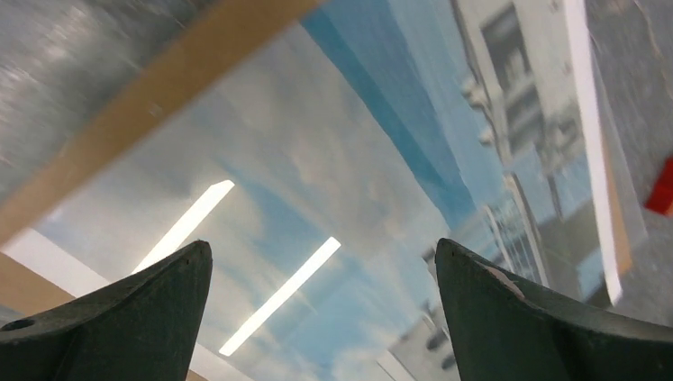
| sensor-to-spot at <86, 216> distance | 15.5 centimeters |
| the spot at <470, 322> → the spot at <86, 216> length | 15.0 centimeters |
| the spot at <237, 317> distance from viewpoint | 20.6 centimeters |
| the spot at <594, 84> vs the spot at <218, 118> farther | the spot at <594, 84> |
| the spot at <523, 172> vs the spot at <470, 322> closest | the spot at <470, 322> |
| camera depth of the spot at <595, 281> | 36.2 centimeters |
